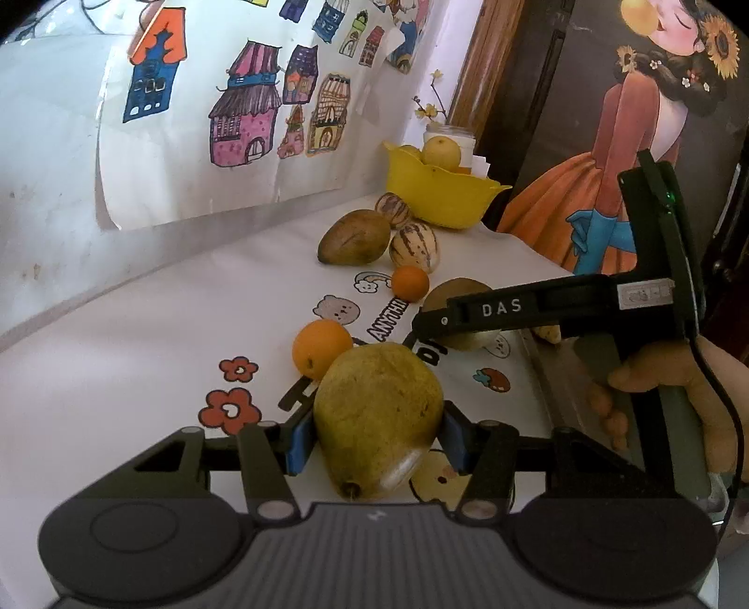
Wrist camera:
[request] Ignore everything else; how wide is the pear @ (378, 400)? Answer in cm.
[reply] A grasp on the pear @ (378, 400) requires a jaw opening of about 5.0 cm.
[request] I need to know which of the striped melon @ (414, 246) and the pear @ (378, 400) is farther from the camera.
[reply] Between the striped melon @ (414, 246) and the pear @ (378, 400), the one lying at greater depth is the striped melon.
